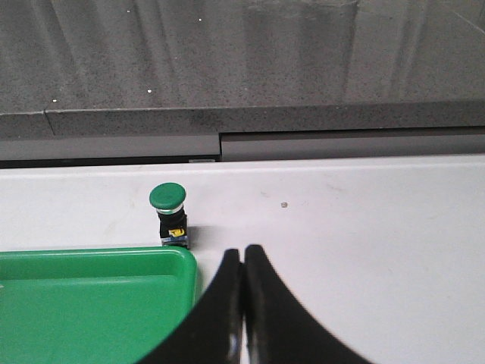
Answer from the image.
Which side of centre, left or right, is the only one the part of the green tray at (100, 306) is present in?
1) left 2) right
1)
If the gripper's shell got scuffed by the green button at (167, 196), which side, right or left in the camera's view, would the scuff most likely be on?
1) left 2) right
1)
In the camera's view, which way, right or left, should the green button at (167, 196) be pushed to move it away from the gripper?
1) right 2) left
2)
